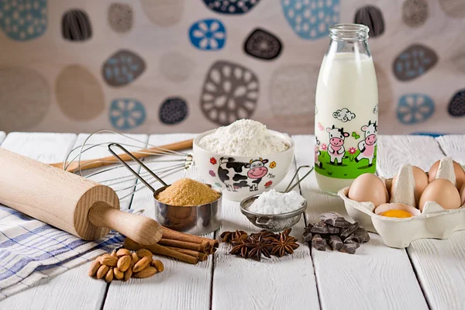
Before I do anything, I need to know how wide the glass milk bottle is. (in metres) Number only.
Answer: 0.08
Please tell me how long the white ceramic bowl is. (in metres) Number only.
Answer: 0.12
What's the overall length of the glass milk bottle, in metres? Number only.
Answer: 0.22
